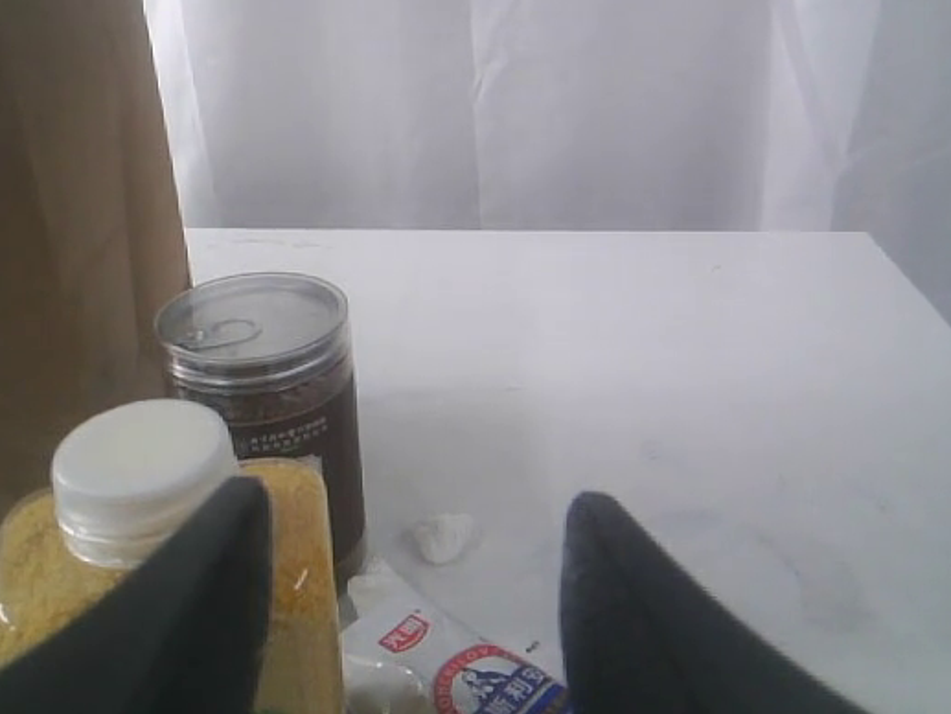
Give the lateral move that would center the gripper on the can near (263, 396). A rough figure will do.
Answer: About 5 centimetres left, I think.
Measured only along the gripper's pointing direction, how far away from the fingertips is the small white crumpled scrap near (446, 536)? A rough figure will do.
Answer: Close to 24 centimetres.
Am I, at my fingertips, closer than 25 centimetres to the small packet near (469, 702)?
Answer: Yes.
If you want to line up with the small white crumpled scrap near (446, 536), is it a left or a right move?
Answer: Right, as far as I can tell.
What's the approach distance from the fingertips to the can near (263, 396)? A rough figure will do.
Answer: 19 centimetres forward.
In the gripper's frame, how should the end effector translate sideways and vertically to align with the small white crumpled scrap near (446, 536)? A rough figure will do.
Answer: Move 1 centimetre right and 17 centimetres down.
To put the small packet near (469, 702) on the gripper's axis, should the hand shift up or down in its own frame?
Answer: The gripper should go down.
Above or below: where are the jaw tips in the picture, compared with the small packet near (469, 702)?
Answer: In the picture, the jaw tips are above the small packet near (469, 702).
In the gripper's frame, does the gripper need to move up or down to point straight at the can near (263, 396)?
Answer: It's down in the gripper's frame.
